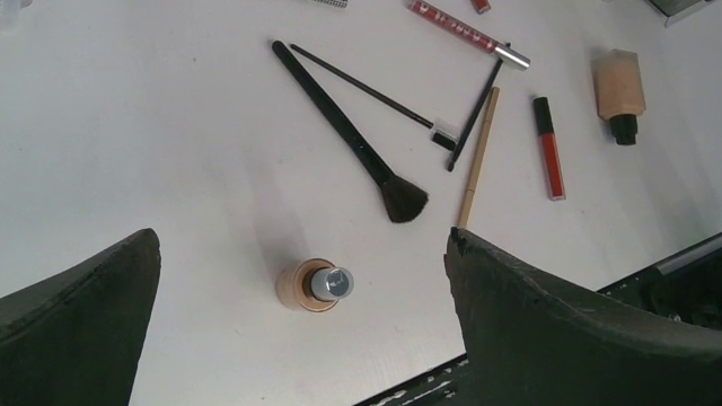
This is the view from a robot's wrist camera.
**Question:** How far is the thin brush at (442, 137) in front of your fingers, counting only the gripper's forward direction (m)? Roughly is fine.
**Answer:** 0.23 meters

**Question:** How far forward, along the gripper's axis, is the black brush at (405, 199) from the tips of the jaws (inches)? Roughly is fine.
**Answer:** 7 inches

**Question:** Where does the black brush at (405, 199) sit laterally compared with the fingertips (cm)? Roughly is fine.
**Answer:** 9 centimeters to the right

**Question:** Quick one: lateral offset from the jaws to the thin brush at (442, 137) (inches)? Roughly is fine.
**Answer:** 5 inches to the right

